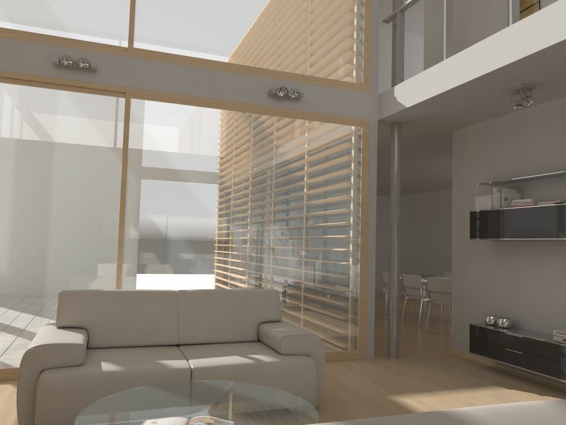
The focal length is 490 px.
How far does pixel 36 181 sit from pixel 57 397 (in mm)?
2195

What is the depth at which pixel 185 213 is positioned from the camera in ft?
15.9

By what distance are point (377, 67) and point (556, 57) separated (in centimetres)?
228

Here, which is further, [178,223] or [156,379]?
[178,223]

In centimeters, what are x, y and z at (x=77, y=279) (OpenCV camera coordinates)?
(-189, 61, 449)

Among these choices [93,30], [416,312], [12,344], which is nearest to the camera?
[12,344]

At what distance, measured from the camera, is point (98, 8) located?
15.3ft

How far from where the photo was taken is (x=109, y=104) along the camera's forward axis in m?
4.67

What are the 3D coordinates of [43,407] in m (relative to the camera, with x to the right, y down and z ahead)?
(-1.43, 1.16, 2.93)

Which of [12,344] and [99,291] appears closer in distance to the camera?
[99,291]

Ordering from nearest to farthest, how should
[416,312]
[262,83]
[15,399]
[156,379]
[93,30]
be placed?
1. [156,379]
2. [15,399]
3. [93,30]
4. [262,83]
5. [416,312]

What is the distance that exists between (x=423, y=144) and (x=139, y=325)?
4756 millimetres

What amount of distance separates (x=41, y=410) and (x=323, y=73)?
13.7 feet

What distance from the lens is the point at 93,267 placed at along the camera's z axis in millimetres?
4541

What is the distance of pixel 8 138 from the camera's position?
435 cm

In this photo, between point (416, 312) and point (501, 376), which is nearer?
point (501, 376)

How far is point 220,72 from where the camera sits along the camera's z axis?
5036mm

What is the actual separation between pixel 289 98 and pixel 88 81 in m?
1.99

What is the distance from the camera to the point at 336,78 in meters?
5.51

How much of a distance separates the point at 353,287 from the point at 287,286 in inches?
30.8

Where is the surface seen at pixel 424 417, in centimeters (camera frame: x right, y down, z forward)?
(32, 47, 112)

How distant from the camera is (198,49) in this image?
4.97 meters

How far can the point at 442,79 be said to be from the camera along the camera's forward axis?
4.60 m
